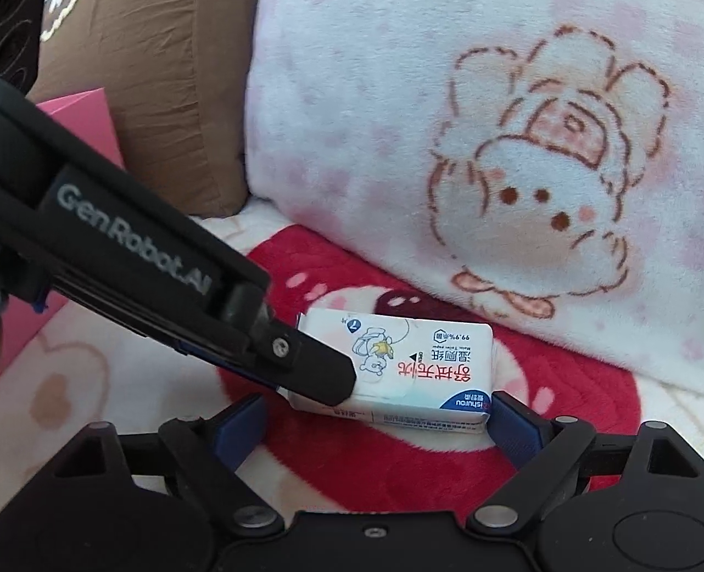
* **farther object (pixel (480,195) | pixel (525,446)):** Pixel (480,195)
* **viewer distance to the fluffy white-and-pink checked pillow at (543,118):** 14.3 centimeters
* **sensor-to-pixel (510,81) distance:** 14.3 centimeters
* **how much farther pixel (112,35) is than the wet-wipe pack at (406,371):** 8.3 centimeters
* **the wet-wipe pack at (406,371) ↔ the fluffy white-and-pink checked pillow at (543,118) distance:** 11.4 centimeters
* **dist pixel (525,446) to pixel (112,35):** 33.6 centimeters
